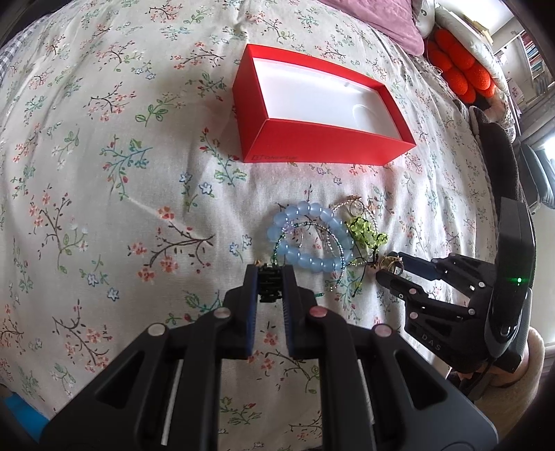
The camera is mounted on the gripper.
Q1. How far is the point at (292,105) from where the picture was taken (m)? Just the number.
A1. 0.156

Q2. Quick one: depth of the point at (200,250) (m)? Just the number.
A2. 0.136

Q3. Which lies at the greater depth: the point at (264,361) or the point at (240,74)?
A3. point at (240,74)

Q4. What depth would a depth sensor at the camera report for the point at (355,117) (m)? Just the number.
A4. 0.187

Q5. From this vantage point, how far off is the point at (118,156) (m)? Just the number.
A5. 0.129

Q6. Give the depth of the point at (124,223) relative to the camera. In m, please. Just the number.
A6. 0.121

